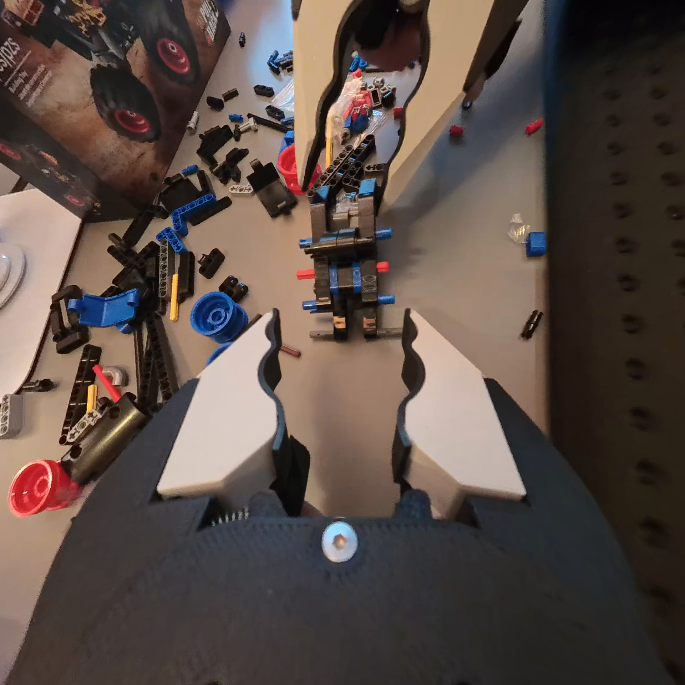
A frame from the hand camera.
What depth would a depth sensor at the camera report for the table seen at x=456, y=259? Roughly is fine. 185 mm.
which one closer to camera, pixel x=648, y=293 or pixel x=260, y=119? Pixel x=648, y=293.
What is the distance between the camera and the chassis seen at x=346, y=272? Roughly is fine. 159 mm.
